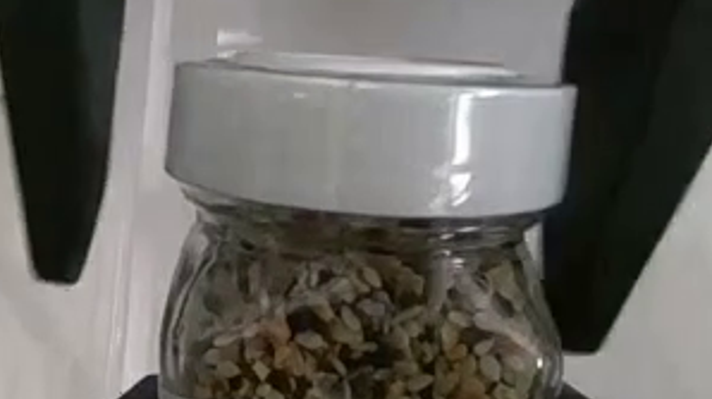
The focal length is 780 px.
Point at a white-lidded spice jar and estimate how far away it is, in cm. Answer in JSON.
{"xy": [364, 364], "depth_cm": 7.7}
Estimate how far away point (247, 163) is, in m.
0.07
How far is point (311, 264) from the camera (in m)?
0.08
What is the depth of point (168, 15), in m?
0.44
